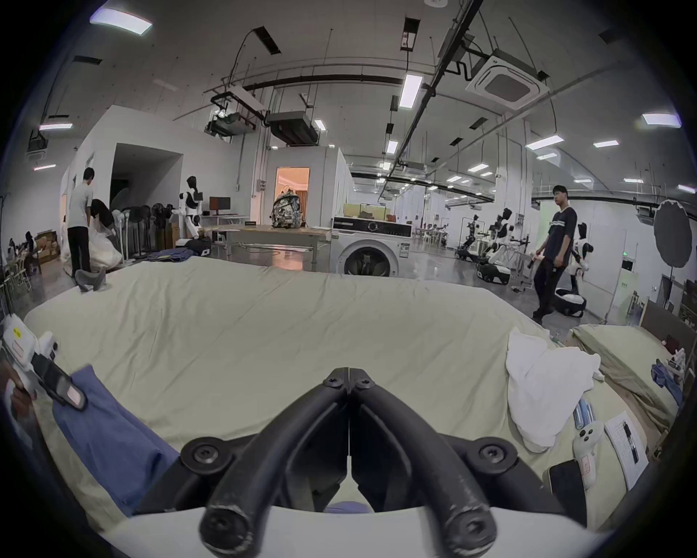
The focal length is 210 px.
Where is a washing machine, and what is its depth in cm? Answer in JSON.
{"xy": [366, 247], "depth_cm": 150.4}
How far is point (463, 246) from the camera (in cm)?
600.7
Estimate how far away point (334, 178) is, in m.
5.996
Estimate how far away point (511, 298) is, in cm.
273.2
